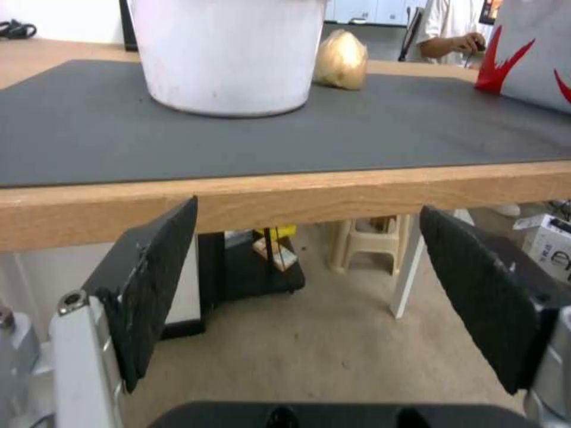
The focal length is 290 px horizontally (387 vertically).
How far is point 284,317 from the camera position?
1201 millimetres

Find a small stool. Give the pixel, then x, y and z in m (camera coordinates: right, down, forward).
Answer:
(372,244), at (0.420, 0.101, 1.395)

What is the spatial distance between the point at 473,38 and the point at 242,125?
71.43 inches

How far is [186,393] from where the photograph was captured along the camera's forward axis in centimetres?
94.0

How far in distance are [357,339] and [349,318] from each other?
8.7cm

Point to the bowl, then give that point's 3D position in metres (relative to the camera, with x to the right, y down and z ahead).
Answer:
[229, 54], at (-0.051, -0.112, 0.264)

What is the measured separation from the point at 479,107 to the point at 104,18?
0.800m

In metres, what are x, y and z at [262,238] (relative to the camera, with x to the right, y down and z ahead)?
(-0.116, 0.083, 1.431)

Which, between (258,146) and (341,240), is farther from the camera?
(341,240)

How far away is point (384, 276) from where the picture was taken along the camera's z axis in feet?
4.757

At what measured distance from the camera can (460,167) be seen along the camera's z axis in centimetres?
26.5

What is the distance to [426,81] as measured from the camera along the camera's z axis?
616 mm

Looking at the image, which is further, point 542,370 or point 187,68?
point 187,68

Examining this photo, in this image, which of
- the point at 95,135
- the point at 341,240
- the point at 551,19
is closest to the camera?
the point at 95,135

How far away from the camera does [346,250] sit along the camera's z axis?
55.94 inches

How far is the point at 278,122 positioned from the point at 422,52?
6.840ft

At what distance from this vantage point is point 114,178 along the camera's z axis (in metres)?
0.194

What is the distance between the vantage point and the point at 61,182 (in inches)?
7.22

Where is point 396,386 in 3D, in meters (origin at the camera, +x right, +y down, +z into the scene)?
(0.391, 0.452, 1.015)
